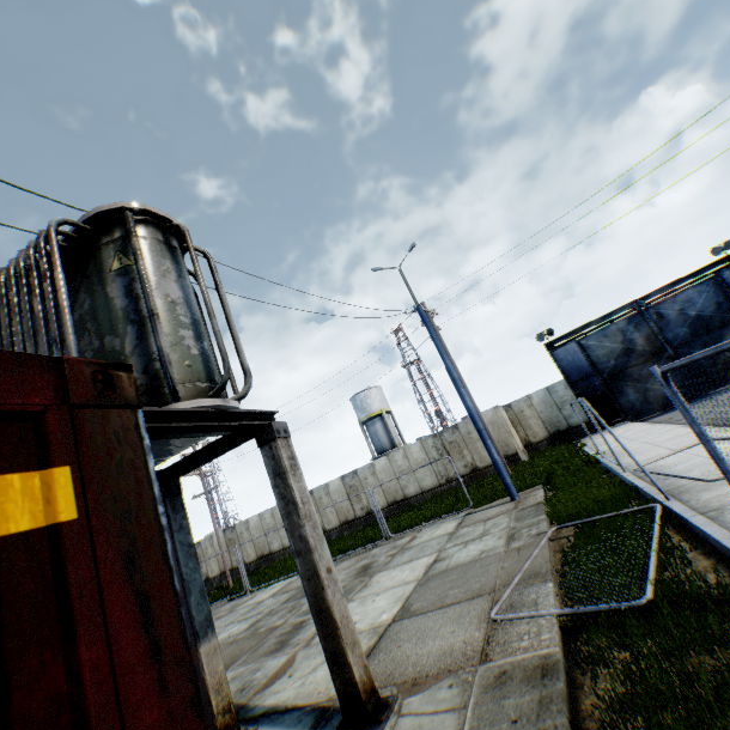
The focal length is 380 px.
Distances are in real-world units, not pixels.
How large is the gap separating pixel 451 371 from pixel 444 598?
857 cm

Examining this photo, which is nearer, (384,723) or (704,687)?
(704,687)

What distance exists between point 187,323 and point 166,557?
12.7 ft

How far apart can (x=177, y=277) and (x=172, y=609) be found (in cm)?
454

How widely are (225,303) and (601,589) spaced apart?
602 cm

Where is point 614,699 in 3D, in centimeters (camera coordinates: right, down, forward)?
(206, 276, 321)

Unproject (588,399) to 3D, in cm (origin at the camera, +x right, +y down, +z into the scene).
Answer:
(1355, 207, 2343)

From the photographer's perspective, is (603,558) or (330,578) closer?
(330,578)

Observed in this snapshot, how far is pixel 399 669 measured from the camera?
5.04m

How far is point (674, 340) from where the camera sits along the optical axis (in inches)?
872

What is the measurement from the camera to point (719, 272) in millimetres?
21614

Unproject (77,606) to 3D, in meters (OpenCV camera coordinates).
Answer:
(-0.78, 0.65, 1.03)

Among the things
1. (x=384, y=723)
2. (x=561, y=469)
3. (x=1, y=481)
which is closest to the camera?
(x=1, y=481)

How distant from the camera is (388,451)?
1680 inches

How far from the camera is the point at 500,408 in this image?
2333 centimetres

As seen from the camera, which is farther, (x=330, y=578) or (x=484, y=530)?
(x=484, y=530)

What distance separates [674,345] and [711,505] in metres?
20.7

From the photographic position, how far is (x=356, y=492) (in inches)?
992

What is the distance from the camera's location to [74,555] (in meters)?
1.08

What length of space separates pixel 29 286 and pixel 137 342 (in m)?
1.41

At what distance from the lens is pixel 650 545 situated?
556 cm

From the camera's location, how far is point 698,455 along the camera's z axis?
29.5 ft

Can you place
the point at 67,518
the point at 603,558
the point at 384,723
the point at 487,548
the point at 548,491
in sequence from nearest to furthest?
1. the point at 67,518
2. the point at 384,723
3. the point at 603,558
4. the point at 487,548
5. the point at 548,491
